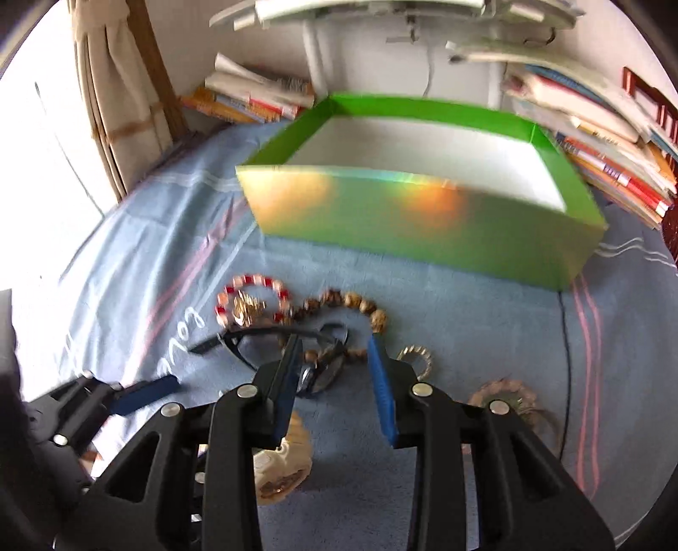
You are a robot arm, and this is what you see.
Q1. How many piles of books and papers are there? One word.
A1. Two

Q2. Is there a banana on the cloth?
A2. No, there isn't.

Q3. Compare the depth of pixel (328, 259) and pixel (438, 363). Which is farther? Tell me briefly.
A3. Pixel (328, 259) is further.

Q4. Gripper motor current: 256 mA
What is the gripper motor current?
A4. The gripper motor current is 256 mA.

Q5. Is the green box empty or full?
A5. It looks empty.

